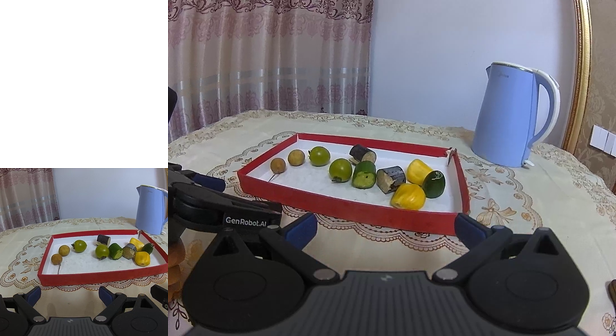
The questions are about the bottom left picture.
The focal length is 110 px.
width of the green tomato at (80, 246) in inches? Approximately 1.4 inches
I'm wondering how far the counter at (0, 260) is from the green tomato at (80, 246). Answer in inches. Approximately 11.0 inches
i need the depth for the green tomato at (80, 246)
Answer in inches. Approximately 10.8 inches
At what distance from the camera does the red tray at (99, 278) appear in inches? Approximately 7.4 inches
